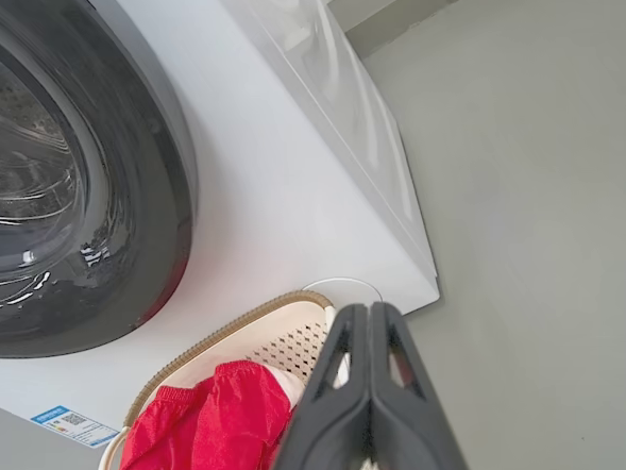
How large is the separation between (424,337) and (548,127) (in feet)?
1.226

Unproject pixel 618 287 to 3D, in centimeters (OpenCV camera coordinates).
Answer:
(32.5, 5.6, 53.3)

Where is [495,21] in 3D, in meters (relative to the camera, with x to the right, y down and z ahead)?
(0.361, -0.421, 1.045)

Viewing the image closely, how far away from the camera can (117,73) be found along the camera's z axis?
1.276ft

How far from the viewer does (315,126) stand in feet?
1.561

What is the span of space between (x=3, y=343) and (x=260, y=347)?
285 mm

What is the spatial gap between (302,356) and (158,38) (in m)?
0.399

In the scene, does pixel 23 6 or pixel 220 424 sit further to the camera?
pixel 220 424

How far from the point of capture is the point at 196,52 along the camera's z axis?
0.431m

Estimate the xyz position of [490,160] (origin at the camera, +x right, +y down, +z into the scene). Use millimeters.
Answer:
(266, -112, 783)

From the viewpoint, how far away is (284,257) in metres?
0.575

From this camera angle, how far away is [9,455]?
3.408ft

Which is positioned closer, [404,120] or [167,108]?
[167,108]

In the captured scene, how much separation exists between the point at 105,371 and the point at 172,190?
366 millimetres

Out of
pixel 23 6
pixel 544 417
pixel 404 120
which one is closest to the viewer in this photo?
pixel 23 6

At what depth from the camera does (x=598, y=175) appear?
645 mm

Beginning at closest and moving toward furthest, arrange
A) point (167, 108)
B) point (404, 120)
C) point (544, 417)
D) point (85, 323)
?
point (167, 108) < point (544, 417) < point (85, 323) < point (404, 120)

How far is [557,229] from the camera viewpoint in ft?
2.063

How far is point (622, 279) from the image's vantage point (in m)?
0.536

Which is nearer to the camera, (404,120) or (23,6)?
(23,6)

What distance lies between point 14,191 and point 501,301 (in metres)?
0.544

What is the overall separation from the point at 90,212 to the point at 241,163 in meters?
0.147

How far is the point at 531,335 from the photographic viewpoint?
0.555 m
